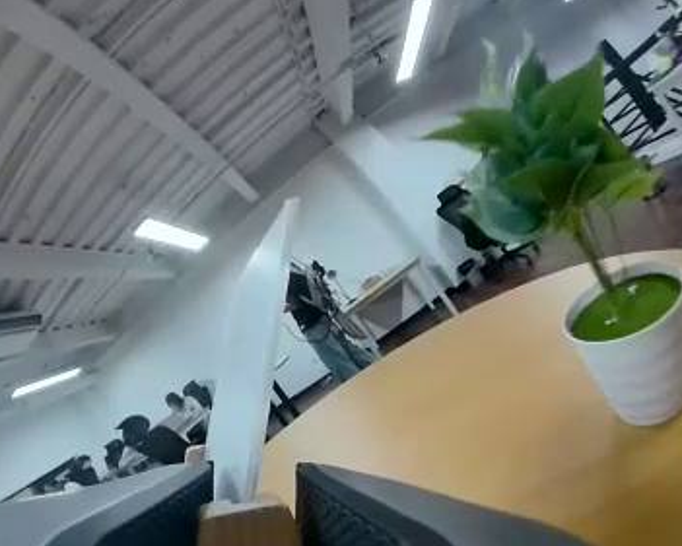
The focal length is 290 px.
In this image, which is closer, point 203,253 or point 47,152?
point 47,152

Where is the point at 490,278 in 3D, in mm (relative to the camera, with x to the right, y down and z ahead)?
(1770, 31, 3492)

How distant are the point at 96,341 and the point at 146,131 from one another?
342.8cm

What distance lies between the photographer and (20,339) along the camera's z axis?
190.6 cm

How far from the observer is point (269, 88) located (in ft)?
9.356

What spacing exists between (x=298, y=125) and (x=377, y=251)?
1.990 meters

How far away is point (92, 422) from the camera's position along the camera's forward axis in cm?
354.6

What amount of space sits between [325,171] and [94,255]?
3.120 metres

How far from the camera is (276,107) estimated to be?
3.214 m

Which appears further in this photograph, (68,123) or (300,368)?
(300,368)

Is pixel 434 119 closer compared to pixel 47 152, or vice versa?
pixel 47 152

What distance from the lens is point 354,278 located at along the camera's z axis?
4.014m

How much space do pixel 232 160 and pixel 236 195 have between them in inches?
41.92

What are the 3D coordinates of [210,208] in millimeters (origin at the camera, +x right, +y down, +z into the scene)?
(-1811, -975, 3939)

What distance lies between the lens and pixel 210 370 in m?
3.897

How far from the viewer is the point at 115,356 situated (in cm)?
385.8

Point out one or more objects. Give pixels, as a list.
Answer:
- white printed card [253,339]

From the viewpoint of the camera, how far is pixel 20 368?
2.405m
